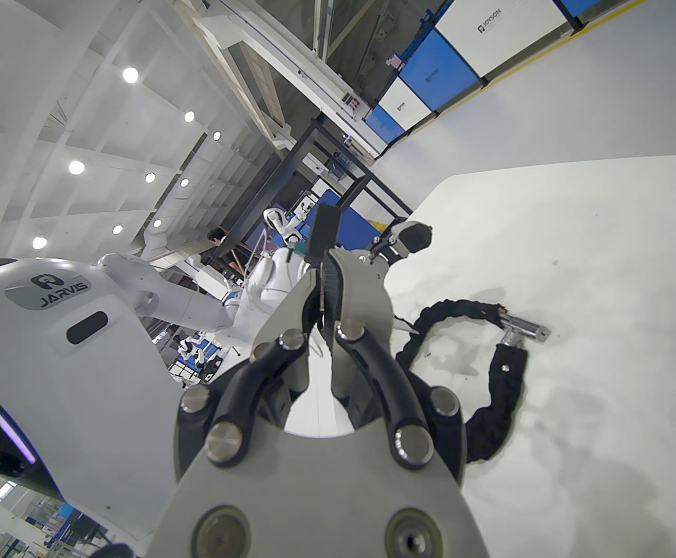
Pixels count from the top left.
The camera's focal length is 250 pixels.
(1) Compute the norm of the vector from the cylinder at pixel x=519, y=328 to the spot at pixel x=163, y=102. Report lengths in feet.
Solution: 18.5
(2) the depth at the cylinder at pixel x=519, y=328 in feet?
Solution: 0.9
(3) Camera distance of the spot at pixel x=188, y=26 in feet?
Solution: 10.7
(4) Which is nearer to us in this shot, the spot at pixel x=163, y=102 or the spot at pixel x=398, y=33?
Solution: spot at pixel x=163, y=102
(5) distance camera the spot at pixel x=527, y=74
Report lengths in feet.
Solution: 9.0
